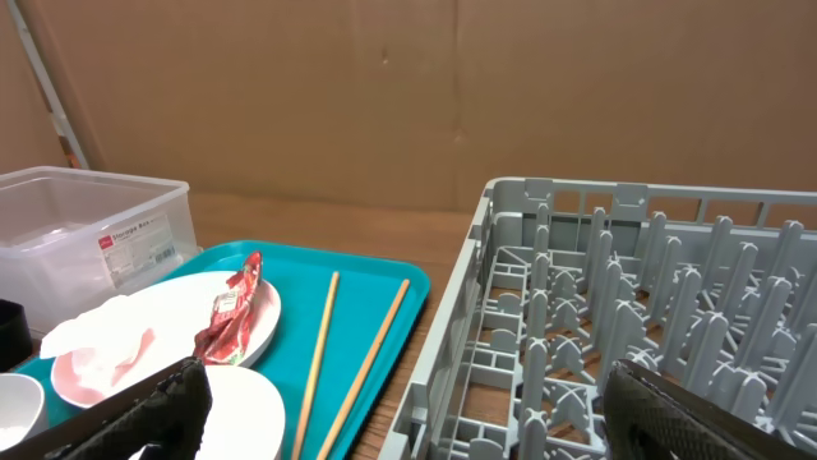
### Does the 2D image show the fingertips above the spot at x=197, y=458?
Yes.

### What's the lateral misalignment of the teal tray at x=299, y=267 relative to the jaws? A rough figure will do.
13 cm left, approximately.

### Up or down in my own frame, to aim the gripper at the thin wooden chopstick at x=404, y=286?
It's down.

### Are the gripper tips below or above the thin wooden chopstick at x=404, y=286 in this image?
The gripper tips appear below the thin wooden chopstick at x=404, y=286 in the image.

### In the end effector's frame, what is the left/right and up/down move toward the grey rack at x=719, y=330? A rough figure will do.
Move the gripper 20 cm right and 10 cm down.

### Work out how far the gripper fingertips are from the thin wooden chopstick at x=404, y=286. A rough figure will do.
Looks like 35 cm.

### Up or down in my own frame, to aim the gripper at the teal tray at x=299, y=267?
Move down.

